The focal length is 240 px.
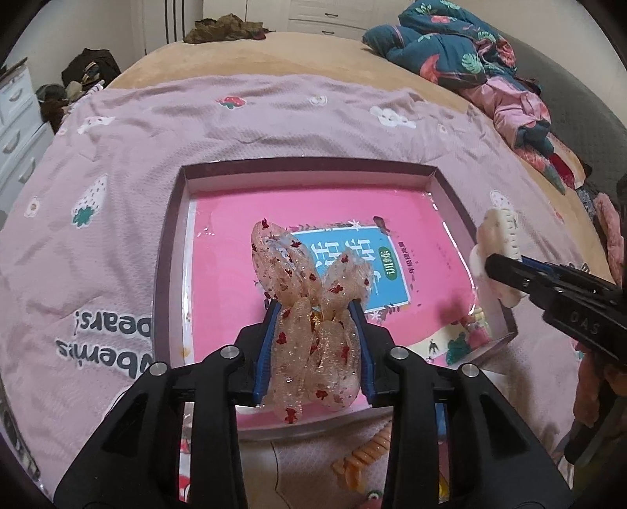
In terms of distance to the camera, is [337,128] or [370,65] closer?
[337,128]

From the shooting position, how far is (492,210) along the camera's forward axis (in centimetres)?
14.1

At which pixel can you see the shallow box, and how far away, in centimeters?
(169, 251), 16.6 centimeters

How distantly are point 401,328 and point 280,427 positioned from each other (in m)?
0.13

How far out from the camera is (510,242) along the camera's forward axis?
13.0 centimetres

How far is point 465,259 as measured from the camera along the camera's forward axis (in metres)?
0.24

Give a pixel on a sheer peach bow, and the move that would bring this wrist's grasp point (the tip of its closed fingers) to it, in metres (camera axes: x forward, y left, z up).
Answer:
[314,313], offset (-0.021, -0.001, 0.005)

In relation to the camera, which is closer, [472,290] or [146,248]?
[146,248]

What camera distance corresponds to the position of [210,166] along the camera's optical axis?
208 mm

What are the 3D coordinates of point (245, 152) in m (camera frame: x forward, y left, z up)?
(0.259, 0.079, 0.113)

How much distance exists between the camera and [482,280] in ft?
0.49

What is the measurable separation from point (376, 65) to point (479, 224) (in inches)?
31.73

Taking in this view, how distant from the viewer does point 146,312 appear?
15.4 centimetres

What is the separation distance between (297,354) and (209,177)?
193 mm

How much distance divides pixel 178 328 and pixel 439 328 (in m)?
0.22

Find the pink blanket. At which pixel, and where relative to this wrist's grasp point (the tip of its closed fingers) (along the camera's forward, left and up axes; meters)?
(118, 165), offset (0.091, 0.253, 0.145)

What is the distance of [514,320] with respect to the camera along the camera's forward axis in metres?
0.17

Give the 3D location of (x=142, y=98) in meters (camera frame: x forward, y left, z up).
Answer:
(0.320, 0.341, 0.302)

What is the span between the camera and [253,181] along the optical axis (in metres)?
0.23

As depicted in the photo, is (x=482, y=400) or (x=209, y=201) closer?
(x=482, y=400)
